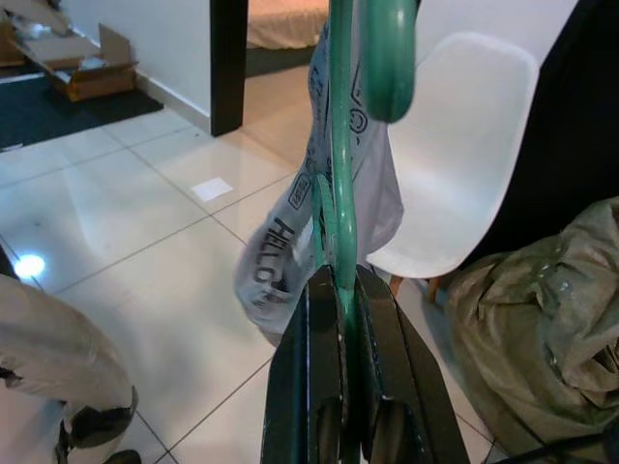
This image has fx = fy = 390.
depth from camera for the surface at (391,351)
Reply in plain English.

The surface at (391,351) sits 7.3 cm from the camera.

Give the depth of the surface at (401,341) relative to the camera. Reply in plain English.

In camera coordinates, the surface at (401,341) has a depth of 7.5 cm.

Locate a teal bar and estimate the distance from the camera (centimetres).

(340,194), 9.3 cm

